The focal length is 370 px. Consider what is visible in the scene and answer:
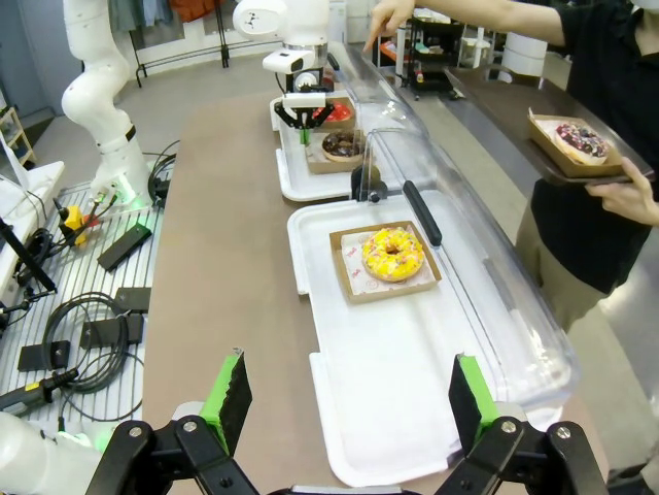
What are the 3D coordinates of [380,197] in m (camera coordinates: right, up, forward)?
(0.087, 0.102, 0.639)

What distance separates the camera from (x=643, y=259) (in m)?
1.648

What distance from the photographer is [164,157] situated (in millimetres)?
1057

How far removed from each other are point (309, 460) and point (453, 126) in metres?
2.619

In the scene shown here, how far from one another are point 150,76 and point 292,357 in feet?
14.055

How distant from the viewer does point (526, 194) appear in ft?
6.557

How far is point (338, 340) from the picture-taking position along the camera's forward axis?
492 mm

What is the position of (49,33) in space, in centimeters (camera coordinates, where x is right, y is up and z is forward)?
(-280.6, 223.1, 247.2)

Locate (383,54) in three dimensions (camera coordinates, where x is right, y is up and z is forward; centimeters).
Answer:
(51.9, 195.9, 323.9)

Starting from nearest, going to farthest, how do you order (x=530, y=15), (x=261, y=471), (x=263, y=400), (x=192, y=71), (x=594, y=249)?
(x=261, y=471) < (x=263, y=400) < (x=530, y=15) < (x=594, y=249) < (x=192, y=71)

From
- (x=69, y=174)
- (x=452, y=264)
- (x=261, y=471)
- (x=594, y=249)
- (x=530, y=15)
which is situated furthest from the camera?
(x=69, y=174)

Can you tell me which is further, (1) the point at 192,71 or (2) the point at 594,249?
(1) the point at 192,71

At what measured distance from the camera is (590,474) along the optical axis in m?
0.068

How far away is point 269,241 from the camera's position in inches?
24.89

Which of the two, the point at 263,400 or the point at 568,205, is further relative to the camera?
the point at 568,205

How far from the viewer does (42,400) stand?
0.531 meters

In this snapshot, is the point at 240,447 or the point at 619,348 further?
the point at 619,348

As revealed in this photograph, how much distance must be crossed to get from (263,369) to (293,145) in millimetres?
521

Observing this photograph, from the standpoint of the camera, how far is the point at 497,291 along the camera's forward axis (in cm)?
32.7

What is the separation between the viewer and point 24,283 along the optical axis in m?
0.748

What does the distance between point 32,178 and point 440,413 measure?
134.5 centimetres

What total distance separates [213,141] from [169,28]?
3590 mm

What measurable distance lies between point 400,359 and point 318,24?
1.914 feet
